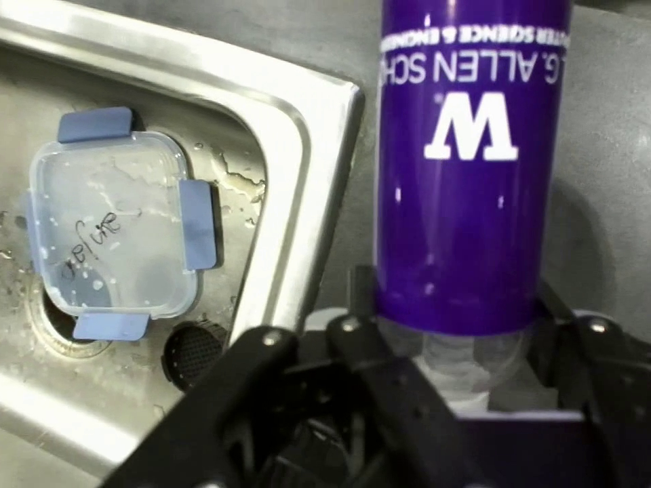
Input: Estimate depth: the purple bottle at (469, 197). Answer in cm.
Output: 12 cm
Input: Which is the closer of the two, the sink at (296, 128) or the spot at (132, 308)?
Output: the sink at (296, 128)
Input: How far is the spot at (531, 465) away from the sink at (296, 128)? Answer in cm.
Output: 23 cm
Input: Looking at this photo, what's the depth of the spot at (2, 455)? Answer in cm.
Output: 48 cm
Input: Camera distance of the spot at (45, 169)? Answer in cm.
Output: 50 cm
Input: What's the depth to the spot at (333, 97)? Answer in cm.
Output: 27 cm
Input: Need the closer of the spot at (219, 249) and the spot at (531, 465) to the camera.
Output: the spot at (531, 465)
